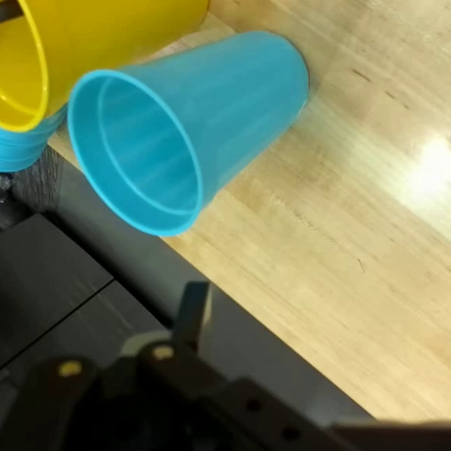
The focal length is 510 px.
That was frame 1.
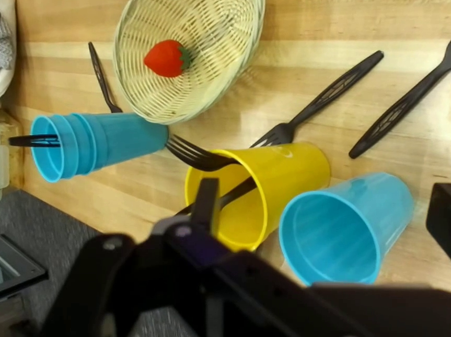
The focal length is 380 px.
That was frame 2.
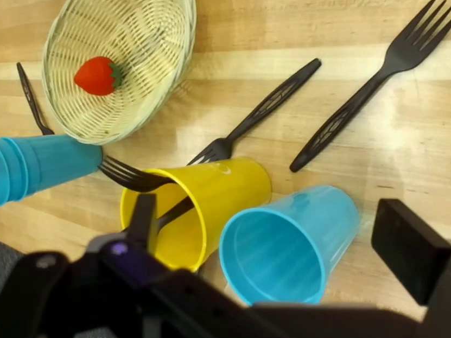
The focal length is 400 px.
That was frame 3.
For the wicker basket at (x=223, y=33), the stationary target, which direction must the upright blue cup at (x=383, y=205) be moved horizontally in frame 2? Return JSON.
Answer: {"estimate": "left"}
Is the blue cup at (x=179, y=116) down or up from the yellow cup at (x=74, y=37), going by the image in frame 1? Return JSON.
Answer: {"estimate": "down"}
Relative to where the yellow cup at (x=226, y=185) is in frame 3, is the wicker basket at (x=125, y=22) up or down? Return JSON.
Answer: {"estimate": "up"}
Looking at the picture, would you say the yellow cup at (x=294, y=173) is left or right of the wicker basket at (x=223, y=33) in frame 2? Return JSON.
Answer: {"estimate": "right"}
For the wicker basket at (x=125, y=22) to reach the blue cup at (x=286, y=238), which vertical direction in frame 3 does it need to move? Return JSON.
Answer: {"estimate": "down"}
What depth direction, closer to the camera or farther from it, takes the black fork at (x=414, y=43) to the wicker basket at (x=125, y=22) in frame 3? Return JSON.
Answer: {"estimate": "farther"}
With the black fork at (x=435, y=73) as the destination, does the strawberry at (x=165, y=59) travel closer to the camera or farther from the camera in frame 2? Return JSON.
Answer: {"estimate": "closer"}
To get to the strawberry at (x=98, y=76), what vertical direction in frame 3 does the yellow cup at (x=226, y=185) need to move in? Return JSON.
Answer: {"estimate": "up"}
